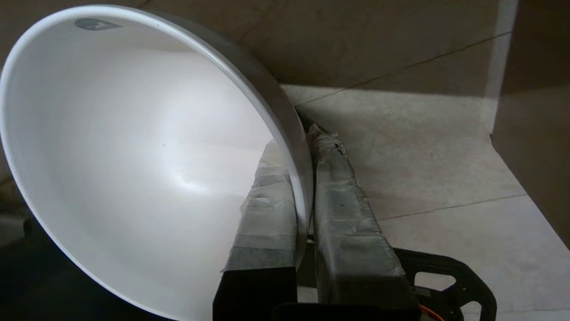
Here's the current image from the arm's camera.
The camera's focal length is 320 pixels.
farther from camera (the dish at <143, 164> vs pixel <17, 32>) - pixel <17, 32>
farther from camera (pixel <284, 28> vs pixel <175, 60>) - pixel <284, 28>
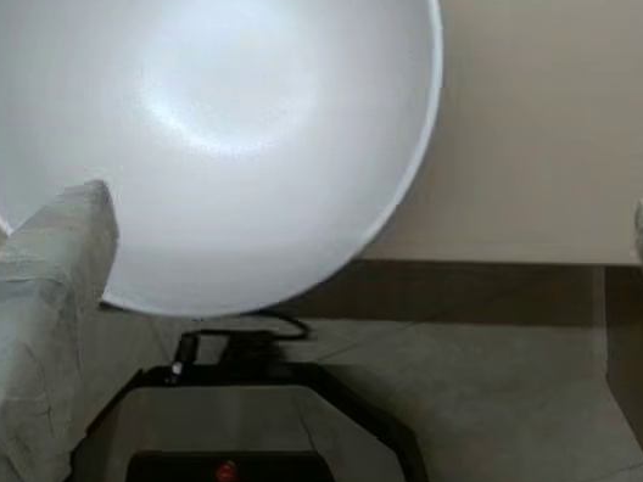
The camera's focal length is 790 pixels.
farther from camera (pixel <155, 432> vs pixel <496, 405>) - pixel <496, 405>
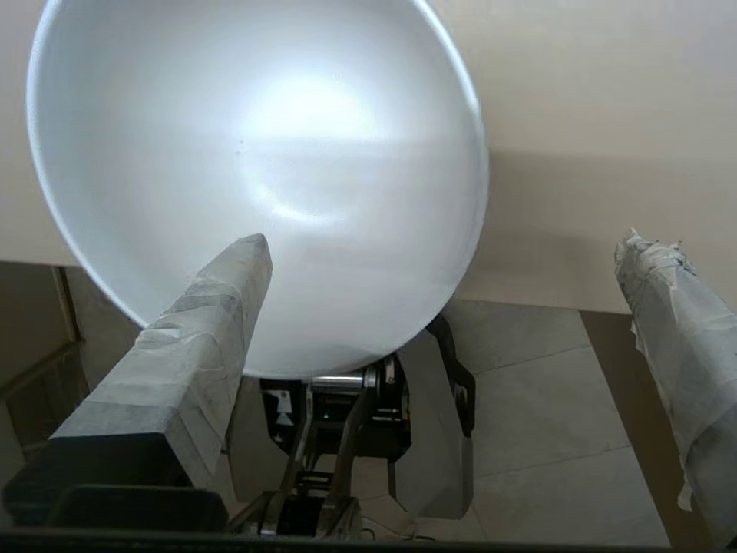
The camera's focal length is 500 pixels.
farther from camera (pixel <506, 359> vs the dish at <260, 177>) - pixel <506, 359>
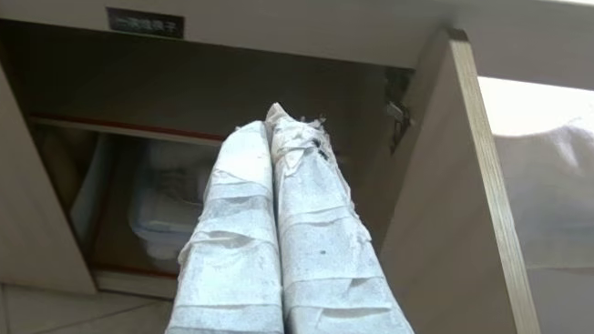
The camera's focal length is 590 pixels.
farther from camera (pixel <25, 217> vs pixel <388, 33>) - pixel <25, 217>
